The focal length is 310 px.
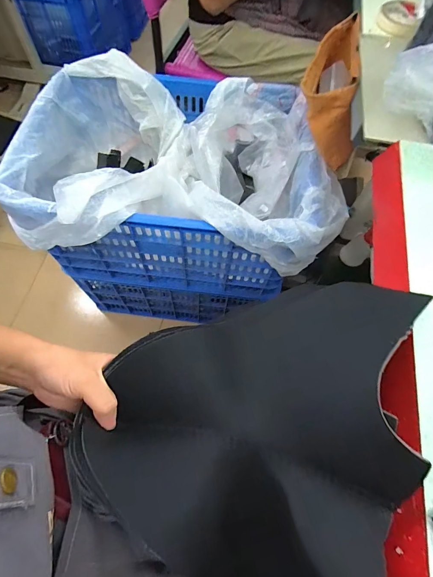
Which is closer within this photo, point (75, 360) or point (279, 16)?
point (75, 360)

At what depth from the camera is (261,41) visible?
74.1cm

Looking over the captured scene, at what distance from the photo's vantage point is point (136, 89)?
2.251 feet

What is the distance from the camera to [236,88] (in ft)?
2.183

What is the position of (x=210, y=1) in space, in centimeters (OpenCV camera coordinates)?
(-1.6, -66.7, 67.6)

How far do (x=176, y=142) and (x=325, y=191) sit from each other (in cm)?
36.7

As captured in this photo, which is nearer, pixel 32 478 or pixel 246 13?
pixel 32 478

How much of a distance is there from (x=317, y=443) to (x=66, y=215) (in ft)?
1.527

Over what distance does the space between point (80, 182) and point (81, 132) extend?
1.040 ft

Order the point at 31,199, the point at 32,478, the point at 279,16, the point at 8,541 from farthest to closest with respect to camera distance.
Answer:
1. the point at 279,16
2. the point at 31,199
3. the point at 32,478
4. the point at 8,541

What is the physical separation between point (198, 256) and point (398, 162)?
1.283 ft

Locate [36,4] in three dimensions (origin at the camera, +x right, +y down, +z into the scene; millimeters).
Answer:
(-703, -1113, 1118)

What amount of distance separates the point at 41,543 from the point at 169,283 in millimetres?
597

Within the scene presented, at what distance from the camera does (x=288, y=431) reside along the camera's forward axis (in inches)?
10.06

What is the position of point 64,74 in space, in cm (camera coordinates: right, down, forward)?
(-35.1, -49.8, 67.2)

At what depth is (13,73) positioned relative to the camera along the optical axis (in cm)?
129.4

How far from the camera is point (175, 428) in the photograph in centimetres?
26.3

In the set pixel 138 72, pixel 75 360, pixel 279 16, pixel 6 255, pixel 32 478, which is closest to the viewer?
pixel 32 478

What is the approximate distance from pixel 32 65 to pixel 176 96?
3.472ft

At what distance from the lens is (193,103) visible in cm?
74.7

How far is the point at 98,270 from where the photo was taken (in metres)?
0.761

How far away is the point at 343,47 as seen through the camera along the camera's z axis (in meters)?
0.570

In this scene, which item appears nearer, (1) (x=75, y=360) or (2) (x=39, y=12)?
(1) (x=75, y=360)
